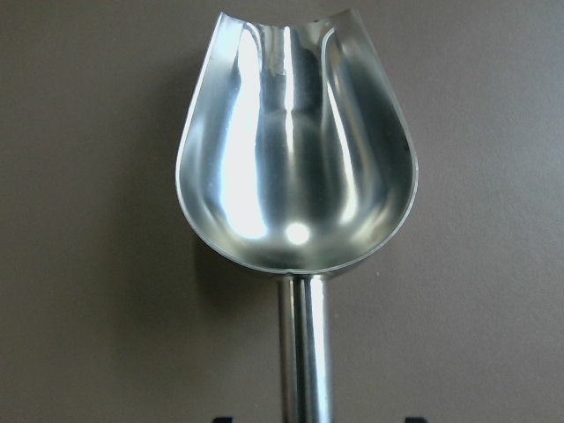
Question: depth of the spot at (70, 323)
Use a full sentence.
Answer: The camera is separated from the spot at (70, 323) by 19.2 centimeters.

Question: Say whether the spot at (496, 248) is located less than 8 centimeters from the camera that shot this. Reply YES or NO.
Answer: NO.

Question: How far off is the spot at (458, 332) from whoever took this picture? Use a full sentence.
Answer: The z-distance from the camera to the spot at (458, 332) is 18.9 centimeters.

Question: how far away is the spot at (10, 236) from the camera in this shot
Use a full sentence.
Answer: The camera is separated from the spot at (10, 236) by 20.3 centimeters.

Question: If I'm looking through this camera, how far away is the spot at (35, 208)? Use a full sentence.
Answer: In this image, the depth of the spot at (35, 208) is roughly 20.6 centimeters.

Question: The spot at (375, 17) and the spot at (548, 324): which of them is farther from the lens? Use a full sentence.
Answer: Of the spot at (375, 17) and the spot at (548, 324), the more remote from the camera is the spot at (375, 17).

